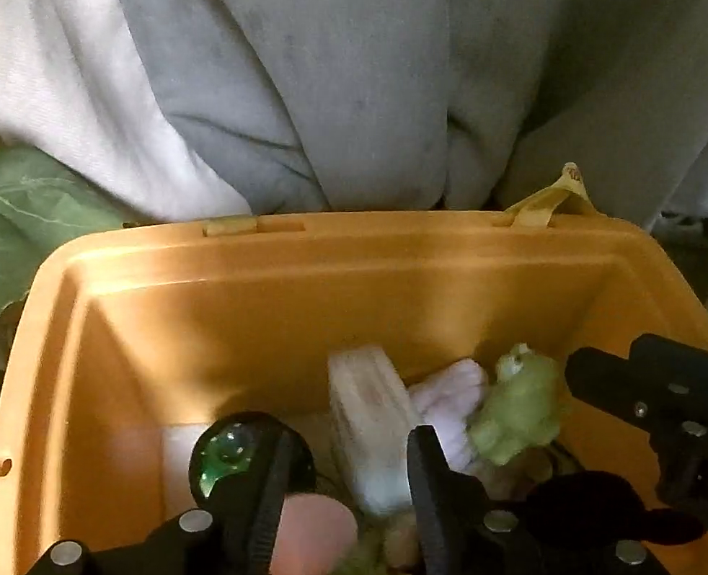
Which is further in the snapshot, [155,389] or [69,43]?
[155,389]

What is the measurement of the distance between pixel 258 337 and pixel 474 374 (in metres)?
0.112

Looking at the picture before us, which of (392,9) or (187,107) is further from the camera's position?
(187,107)

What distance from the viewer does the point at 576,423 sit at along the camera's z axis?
0.226 metres

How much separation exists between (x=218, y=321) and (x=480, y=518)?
0.451 feet

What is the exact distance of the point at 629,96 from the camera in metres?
0.156

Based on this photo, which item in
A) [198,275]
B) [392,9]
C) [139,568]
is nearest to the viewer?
[139,568]

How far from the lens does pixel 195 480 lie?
7.02 inches

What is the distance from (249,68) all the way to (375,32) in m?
0.083

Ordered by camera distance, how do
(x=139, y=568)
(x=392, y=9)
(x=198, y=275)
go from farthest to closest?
(x=198, y=275) → (x=392, y=9) → (x=139, y=568)

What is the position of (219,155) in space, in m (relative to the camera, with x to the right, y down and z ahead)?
(-0.084, -0.084, 0.261)

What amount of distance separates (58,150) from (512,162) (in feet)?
0.753

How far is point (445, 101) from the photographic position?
18.6 cm

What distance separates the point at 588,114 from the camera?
175 millimetres

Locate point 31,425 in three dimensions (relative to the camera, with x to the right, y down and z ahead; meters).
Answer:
(-0.098, 0.039, 0.103)

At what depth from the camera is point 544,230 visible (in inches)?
7.49

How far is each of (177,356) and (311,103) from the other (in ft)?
0.420

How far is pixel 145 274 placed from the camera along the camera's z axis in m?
0.158

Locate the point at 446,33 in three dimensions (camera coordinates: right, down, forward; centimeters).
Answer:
(3.7, -10.2, 15.3)

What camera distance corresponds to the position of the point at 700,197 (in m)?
0.285

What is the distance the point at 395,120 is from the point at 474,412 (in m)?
0.144

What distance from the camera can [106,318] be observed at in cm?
16.3

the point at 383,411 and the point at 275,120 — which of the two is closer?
the point at 383,411
